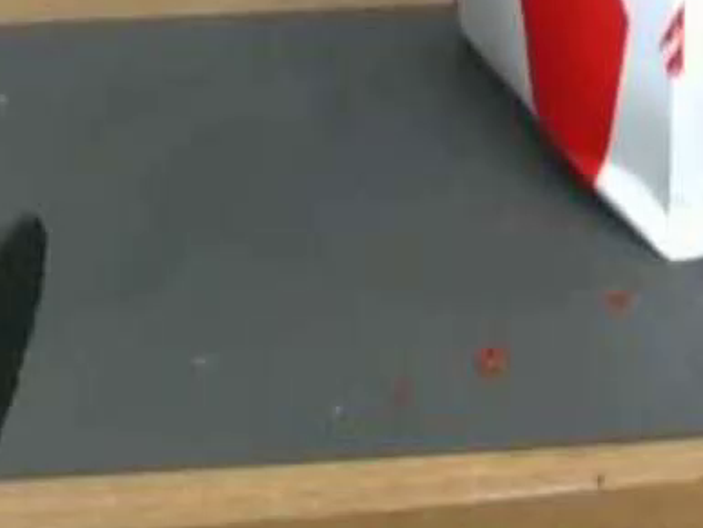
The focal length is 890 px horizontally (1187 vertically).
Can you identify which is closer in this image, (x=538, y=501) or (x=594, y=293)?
(x=538, y=501)

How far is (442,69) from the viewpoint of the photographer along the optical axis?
566 mm

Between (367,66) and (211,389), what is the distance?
11.00 inches

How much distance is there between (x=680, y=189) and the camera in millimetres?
384

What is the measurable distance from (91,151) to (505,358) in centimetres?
25.7

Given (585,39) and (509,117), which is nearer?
(585,39)

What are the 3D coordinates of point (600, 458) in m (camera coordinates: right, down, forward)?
(0.087, 0.051, 0.309)

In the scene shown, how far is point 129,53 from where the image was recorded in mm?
595

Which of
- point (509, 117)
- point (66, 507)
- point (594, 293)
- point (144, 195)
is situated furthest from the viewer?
point (509, 117)

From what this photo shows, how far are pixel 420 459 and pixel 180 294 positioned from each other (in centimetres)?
12.9

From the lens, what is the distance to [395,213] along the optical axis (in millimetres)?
431

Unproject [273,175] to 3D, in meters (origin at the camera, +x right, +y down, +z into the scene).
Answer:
(-0.041, -0.035, 0.462)

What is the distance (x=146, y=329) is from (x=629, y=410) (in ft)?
0.630

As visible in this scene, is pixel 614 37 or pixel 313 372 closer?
pixel 313 372

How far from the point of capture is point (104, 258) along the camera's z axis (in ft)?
1.322

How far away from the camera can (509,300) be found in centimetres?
37.7

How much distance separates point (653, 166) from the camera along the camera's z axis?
0.388 m

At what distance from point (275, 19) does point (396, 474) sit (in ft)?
1.315

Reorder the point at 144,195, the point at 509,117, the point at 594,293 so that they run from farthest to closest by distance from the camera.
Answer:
the point at 509,117 → the point at 144,195 → the point at 594,293

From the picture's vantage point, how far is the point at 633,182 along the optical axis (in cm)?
39.7

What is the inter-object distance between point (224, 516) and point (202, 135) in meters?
0.243

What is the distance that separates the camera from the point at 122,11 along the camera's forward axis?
66.2cm

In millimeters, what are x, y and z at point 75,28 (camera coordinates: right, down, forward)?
(-200, -128, 634)
